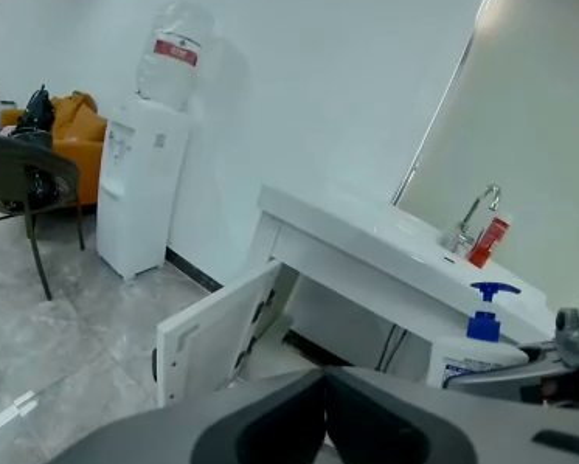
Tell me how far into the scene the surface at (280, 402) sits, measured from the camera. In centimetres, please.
6.9

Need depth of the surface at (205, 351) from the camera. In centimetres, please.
36.0

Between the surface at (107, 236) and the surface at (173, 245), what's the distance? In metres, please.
0.359

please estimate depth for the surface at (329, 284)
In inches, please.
17.6

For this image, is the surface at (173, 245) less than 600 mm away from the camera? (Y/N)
N

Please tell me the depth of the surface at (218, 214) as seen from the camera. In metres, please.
1.143

